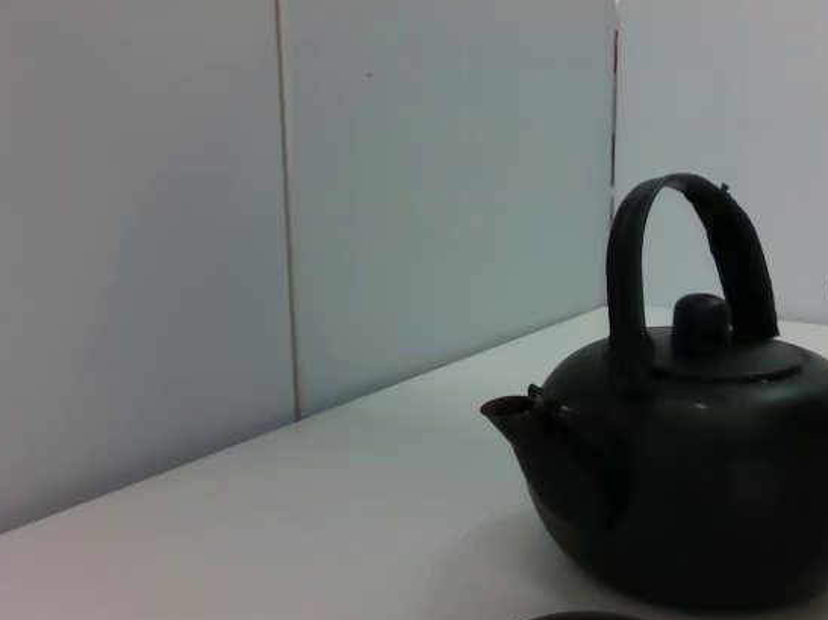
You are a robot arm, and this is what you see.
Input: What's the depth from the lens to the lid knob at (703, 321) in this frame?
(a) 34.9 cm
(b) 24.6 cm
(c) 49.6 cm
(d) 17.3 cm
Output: a
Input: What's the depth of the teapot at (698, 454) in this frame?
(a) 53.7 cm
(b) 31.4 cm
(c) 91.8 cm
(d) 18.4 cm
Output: b
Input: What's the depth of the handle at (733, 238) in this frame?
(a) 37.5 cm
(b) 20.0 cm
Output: a
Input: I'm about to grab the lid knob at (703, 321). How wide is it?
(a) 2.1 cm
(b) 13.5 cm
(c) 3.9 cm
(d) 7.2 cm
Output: a
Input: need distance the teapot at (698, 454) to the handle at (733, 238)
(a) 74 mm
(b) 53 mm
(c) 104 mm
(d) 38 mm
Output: c
